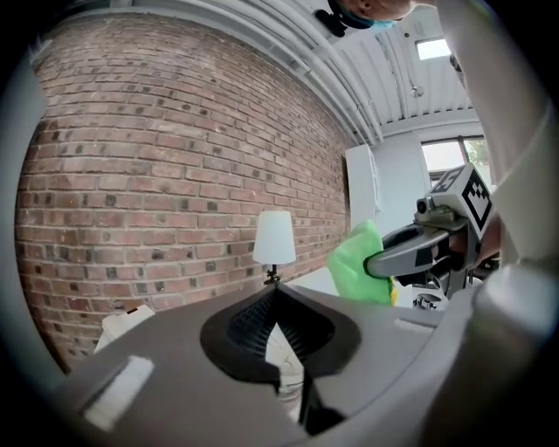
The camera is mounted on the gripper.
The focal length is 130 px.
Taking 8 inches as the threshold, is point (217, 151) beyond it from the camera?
Yes

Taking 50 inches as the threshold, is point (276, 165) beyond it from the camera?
No

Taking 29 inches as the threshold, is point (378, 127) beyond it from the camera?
Yes

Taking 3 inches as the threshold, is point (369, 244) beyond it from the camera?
Yes

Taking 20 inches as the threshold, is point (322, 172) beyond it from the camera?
Yes

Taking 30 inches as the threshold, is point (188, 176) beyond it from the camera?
No

